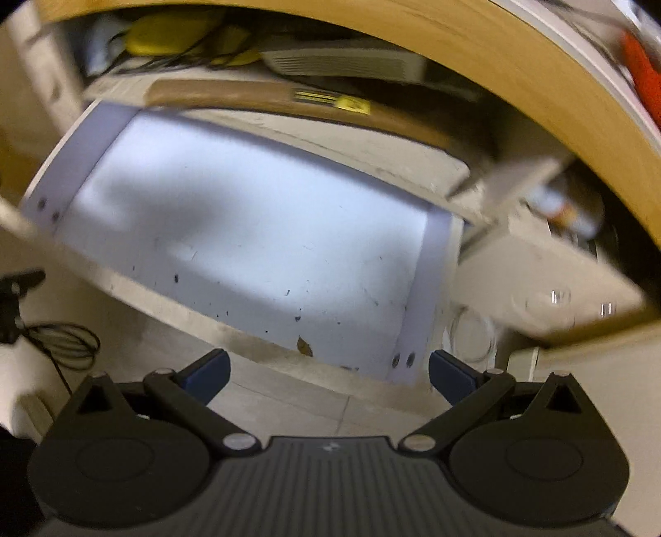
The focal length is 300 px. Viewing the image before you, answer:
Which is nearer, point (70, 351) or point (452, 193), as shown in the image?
point (452, 193)

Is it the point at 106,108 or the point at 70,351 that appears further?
the point at 70,351

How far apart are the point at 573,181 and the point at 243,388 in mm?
422

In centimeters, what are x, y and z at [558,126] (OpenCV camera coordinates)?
(13.2, -8.6, 12.2)

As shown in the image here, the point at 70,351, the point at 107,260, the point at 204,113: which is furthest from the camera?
the point at 70,351

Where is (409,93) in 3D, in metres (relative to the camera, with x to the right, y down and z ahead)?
(0.078, -0.176, 0.247)

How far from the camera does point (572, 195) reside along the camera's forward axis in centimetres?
21.6

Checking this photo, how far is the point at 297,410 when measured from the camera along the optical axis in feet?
1.135

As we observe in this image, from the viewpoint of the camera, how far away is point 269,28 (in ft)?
0.702

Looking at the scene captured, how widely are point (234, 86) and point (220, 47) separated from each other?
0.199ft

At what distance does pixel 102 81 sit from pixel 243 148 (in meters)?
0.201

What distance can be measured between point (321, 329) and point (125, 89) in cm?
32.5

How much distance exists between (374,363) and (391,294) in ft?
0.231

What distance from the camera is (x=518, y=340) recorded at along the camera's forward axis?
1.380 feet

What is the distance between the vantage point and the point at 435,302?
0.236 m

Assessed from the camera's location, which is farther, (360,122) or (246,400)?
(246,400)

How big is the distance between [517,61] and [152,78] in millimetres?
323

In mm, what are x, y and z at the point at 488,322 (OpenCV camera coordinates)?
(247, 68, 423)

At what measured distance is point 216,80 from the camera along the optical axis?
0.213 metres

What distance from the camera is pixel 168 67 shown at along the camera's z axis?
0.239 m

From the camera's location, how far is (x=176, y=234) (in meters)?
0.279

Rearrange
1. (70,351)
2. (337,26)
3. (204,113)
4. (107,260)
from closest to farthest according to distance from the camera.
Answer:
(337,26) < (204,113) < (107,260) < (70,351)

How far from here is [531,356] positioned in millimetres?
317
